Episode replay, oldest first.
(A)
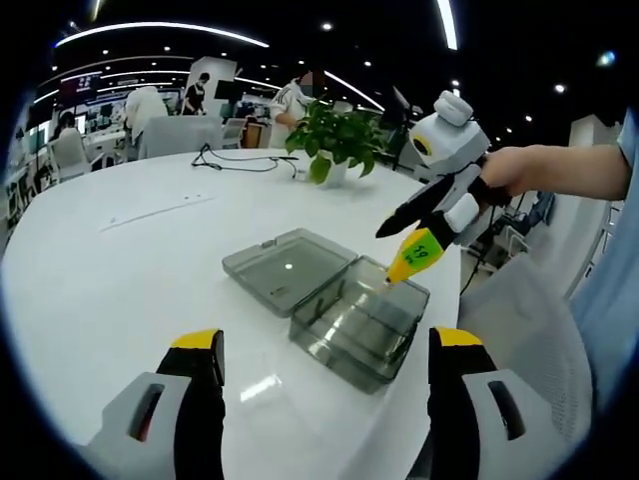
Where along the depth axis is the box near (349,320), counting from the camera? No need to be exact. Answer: 25cm.
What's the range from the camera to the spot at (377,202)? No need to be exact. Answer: 73cm.
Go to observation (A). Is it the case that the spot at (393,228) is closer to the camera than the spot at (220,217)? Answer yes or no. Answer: Yes.
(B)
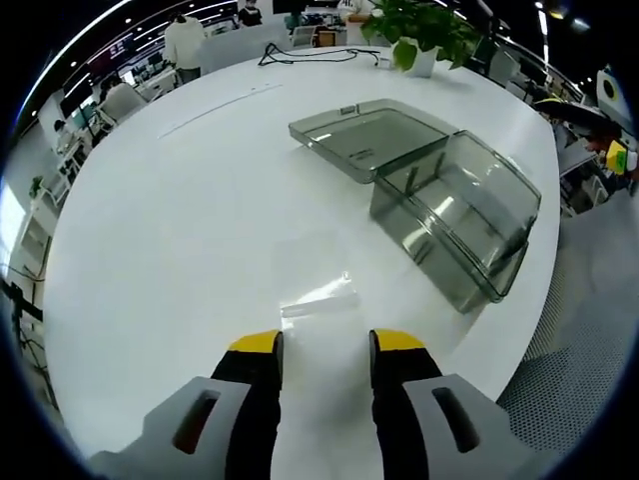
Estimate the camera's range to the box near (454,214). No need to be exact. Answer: 17cm.
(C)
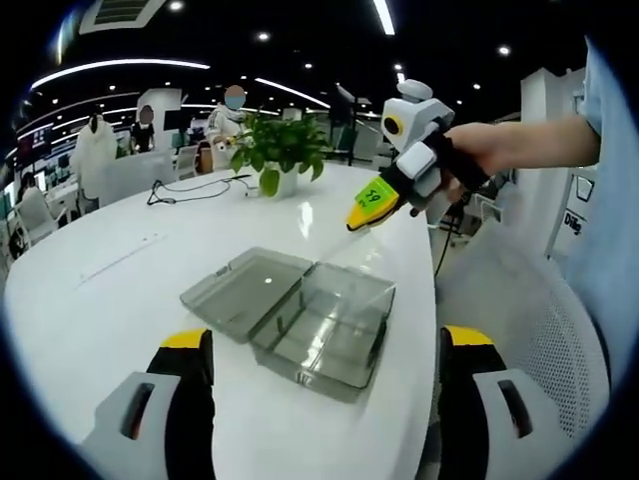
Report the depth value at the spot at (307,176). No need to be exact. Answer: 114cm.
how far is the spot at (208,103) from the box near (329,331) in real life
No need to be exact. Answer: 610cm.
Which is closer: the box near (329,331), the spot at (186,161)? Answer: The box near (329,331).
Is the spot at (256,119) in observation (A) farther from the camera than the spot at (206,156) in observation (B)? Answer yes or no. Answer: Yes.
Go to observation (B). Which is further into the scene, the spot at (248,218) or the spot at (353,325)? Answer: The spot at (248,218).
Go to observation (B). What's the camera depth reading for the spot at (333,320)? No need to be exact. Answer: 13cm.
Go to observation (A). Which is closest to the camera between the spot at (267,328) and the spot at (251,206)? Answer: The spot at (267,328).
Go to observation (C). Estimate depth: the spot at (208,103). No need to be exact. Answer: 406cm.
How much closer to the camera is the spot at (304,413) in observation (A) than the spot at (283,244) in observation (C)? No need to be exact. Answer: 29cm.
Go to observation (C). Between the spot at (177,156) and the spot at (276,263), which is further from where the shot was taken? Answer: The spot at (177,156).
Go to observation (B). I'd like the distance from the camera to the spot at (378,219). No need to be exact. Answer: 16cm.
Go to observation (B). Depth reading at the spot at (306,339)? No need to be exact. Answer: 12cm.
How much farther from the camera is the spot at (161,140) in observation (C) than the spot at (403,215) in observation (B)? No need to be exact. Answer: 249cm.
